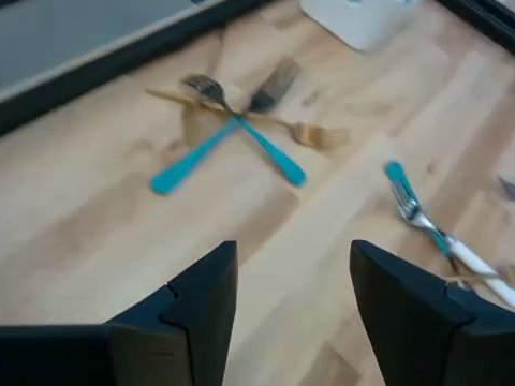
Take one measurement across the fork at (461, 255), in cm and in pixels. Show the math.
True size ≈ 16.9 cm
Edge pixels: (385, 173), (505, 302)
Apparent size = √((505 - 385)² + (302 - 173)²) = 176 px
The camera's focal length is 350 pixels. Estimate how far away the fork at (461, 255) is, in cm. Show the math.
Depth = focal length × true size / apparent size = 350 × 16.9 / 176 = 33.6 cm
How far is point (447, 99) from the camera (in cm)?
46.0
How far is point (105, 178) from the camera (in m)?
0.305
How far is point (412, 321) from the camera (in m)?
0.071
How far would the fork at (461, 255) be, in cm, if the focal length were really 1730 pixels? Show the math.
Depth = focal length × true size / apparent size = 1730 × 16.9 / 176 = 166.1 cm
